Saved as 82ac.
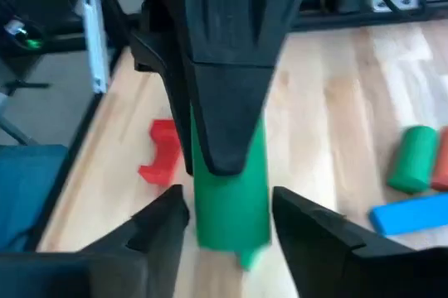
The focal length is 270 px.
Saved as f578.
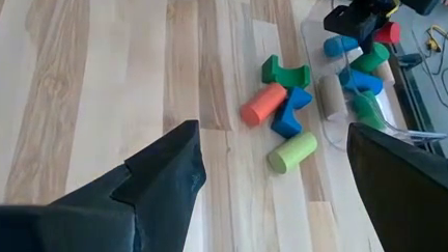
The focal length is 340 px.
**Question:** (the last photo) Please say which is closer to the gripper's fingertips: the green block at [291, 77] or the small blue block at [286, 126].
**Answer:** the small blue block

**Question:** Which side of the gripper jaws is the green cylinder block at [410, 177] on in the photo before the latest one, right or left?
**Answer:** right

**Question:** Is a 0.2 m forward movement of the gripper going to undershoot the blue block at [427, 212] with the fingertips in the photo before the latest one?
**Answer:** no

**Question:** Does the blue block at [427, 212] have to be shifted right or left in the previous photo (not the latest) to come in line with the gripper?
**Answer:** left

